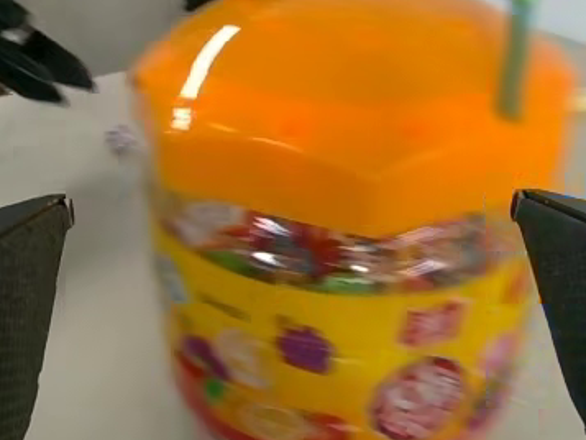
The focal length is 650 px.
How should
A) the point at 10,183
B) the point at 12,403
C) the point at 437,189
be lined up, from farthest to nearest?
the point at 10,183, the point at 437,189, the point at 12,403

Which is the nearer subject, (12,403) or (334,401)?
(12,403)

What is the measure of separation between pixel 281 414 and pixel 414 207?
0.275ft

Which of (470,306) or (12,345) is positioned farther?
(470,306)

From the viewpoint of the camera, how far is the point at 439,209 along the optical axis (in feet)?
0.503

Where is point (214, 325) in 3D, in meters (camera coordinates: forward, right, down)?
(0.194, -0.023, 0.031)

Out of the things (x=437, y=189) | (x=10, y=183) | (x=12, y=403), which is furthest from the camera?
(x=10, y=183)

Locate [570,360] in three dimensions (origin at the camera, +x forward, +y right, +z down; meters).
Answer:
(0.090, 0.037, 0.019)

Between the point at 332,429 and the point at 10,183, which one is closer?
the point at 332,429

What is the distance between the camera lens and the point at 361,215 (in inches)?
5.94

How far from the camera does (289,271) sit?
0.169 m

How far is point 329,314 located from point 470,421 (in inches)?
2.72

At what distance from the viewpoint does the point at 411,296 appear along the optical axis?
169 millimetres

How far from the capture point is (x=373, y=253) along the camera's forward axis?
16.4 cm

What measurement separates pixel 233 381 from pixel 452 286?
7.4cm

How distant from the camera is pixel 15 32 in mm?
445

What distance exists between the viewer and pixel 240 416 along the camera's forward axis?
0.684 ft

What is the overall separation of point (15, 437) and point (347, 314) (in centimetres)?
10.6

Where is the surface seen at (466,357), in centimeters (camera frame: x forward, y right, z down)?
(18.8, 4.9, 3.8)

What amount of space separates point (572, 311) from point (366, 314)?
0.085 metres

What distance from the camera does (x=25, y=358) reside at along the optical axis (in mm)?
81

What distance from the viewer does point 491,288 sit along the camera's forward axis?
17.5cm

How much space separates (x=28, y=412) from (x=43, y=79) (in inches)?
16.22
